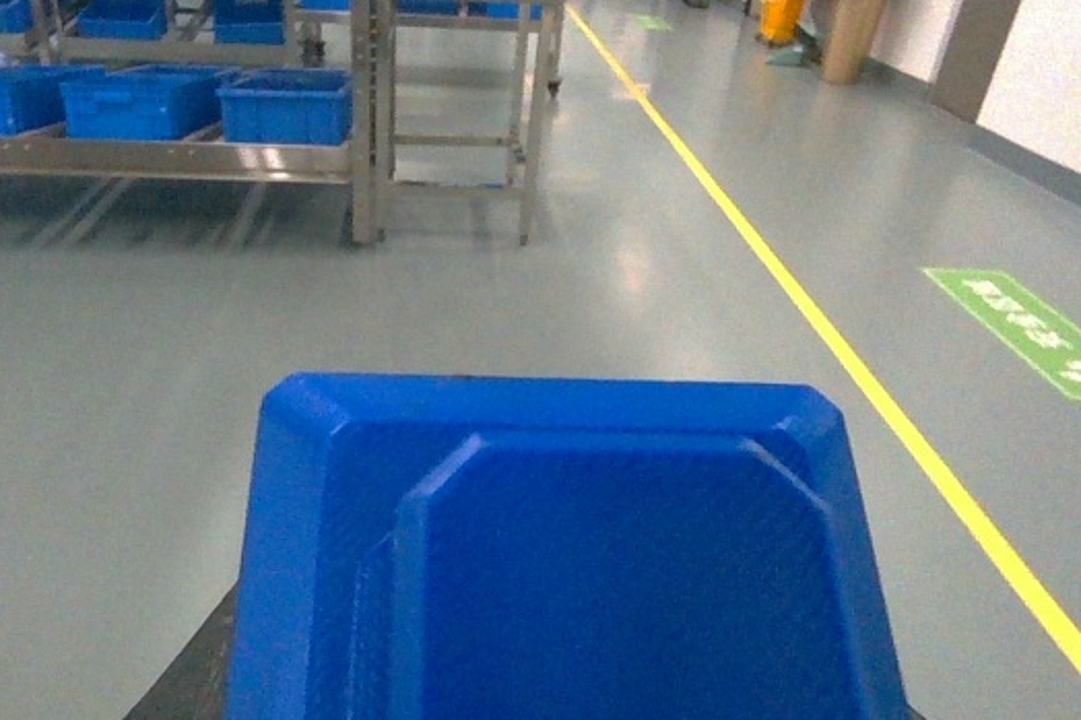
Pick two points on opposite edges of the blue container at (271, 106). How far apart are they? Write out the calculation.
Actual size ~ 35.5 cm
Opposite edges: (223, 106), (349, 106)
Size in the image = 349 - 223 = 126 px
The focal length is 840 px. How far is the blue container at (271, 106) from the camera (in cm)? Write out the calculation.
Distance from the camera = focal length * actual size / size in the image = 840 * 35.5 / 126 = 236.7 cm
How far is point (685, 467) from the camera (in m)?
0.064
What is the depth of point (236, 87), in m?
2.478
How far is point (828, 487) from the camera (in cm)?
6.6
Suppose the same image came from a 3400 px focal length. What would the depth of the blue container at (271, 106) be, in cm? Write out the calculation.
Distance from the camera = focal length * actual size / size in the image = 3400 * 35.5 / 126 = 957.9 cm
